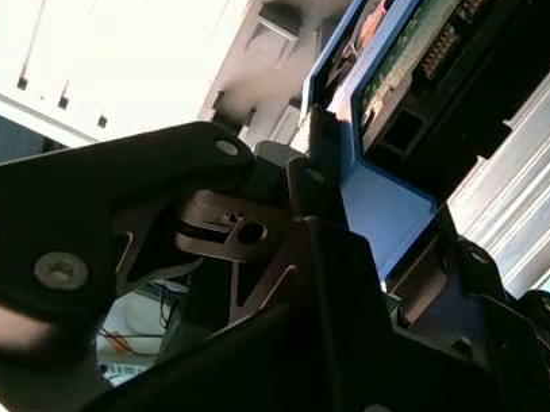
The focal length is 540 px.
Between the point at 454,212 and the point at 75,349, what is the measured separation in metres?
0.55

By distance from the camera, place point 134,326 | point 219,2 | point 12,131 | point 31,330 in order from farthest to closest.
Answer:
point 134,326
point 12,131
point 219,2
point 31,330

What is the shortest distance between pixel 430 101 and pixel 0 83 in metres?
0.52

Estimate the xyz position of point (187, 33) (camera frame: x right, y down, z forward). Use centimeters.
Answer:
(-7.9, -15.8, 49.7)

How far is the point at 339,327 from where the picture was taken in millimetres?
76

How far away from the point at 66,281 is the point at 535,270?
0.63 meters

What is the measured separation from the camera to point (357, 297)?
0.272ft

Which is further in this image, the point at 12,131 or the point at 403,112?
the point at 12,131

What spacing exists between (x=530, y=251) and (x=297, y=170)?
0.56 m

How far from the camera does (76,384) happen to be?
72 millimetres

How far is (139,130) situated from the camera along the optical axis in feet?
1.82

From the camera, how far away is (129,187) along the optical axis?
9.0 centimetres

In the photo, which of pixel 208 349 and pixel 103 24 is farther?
pixel 103 24

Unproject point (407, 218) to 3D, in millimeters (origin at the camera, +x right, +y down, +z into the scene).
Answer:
(33, 3, 130)

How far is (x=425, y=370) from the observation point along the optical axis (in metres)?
0.08

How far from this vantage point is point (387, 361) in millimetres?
75

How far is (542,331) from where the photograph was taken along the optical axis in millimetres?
112

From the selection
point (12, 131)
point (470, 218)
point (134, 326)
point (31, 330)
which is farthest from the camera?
point (134, 326)

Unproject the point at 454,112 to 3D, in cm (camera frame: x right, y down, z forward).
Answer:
(4.1, -2.2, 12.0)

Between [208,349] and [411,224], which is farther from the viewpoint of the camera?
[411,224]

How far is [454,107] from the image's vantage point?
0.12 m

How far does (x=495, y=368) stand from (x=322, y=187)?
0.163 ft

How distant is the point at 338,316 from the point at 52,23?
511 millimetres
